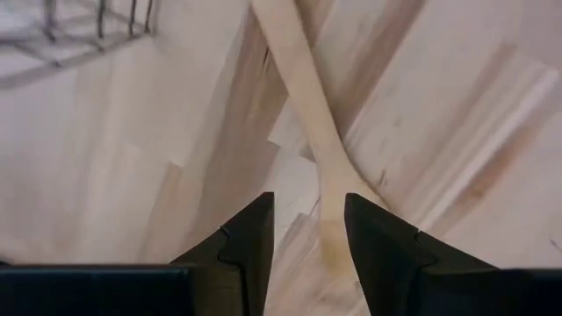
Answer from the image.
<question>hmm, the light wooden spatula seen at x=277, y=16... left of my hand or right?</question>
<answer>left</answer>
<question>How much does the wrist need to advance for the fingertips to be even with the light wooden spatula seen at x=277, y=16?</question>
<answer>0.089m</answer>
